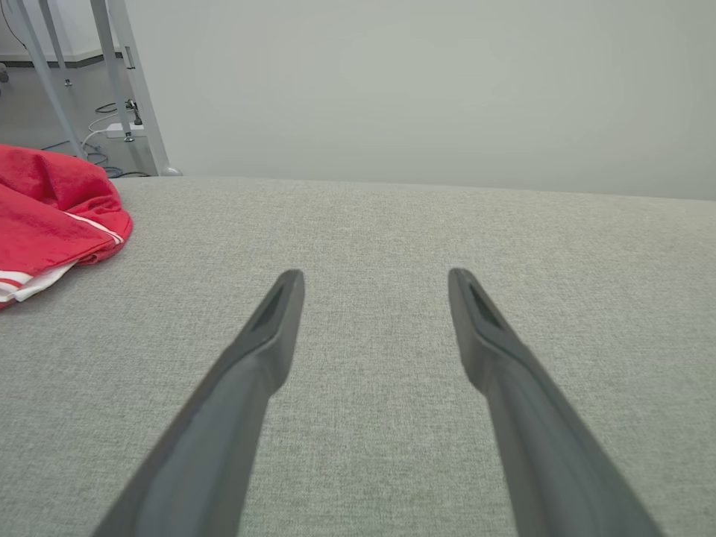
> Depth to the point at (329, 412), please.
0.200 metres
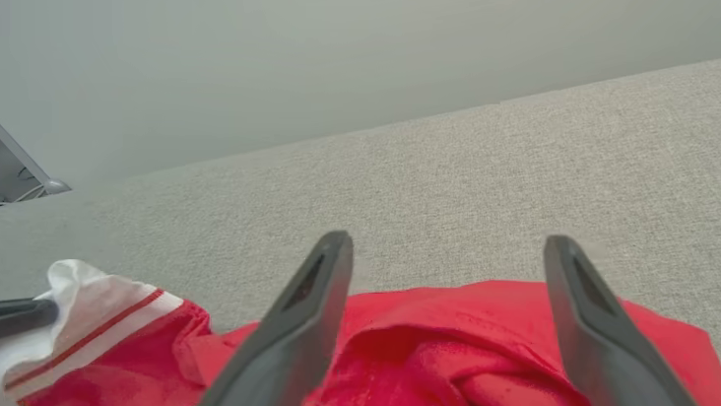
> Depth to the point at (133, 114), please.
0.755 metres
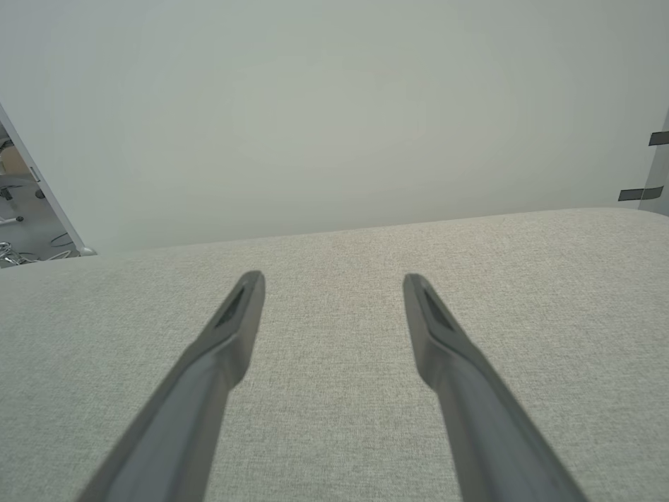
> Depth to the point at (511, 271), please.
0.324 metres
